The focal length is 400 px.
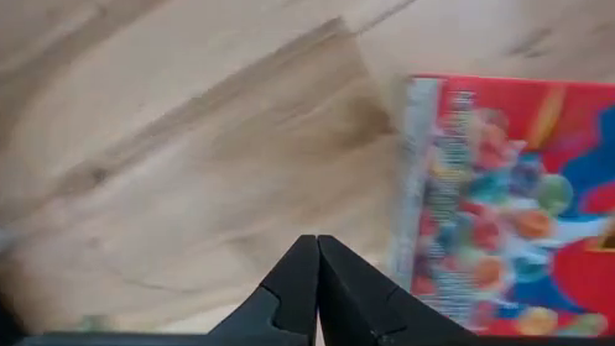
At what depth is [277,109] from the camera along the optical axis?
0.478ft

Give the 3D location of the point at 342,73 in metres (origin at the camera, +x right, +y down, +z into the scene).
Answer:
(0.012, -0.035, 0.142)

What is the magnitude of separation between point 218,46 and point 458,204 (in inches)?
4.12

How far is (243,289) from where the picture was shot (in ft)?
0.539

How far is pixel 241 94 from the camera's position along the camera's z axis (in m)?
0.144

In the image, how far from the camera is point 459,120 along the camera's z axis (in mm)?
144

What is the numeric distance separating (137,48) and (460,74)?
0.113 m

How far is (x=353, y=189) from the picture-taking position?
15.2 centimetres

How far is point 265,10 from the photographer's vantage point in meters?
0.137

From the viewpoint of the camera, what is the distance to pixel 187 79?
0.144 m

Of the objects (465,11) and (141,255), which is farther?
(141,255)

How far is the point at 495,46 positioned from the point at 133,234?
15.2cm

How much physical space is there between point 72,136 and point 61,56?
0.030m

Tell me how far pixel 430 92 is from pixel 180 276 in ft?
0.398

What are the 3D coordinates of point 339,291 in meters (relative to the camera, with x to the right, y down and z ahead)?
(0.006, 0.023, 0.078)

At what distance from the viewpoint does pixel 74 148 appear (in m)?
0.151

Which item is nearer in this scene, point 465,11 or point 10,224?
point 465,11

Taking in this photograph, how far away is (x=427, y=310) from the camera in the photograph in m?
0.066

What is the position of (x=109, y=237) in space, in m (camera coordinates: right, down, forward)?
(-0.082, 0.027, 0.160)

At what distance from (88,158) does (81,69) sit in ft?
0.111
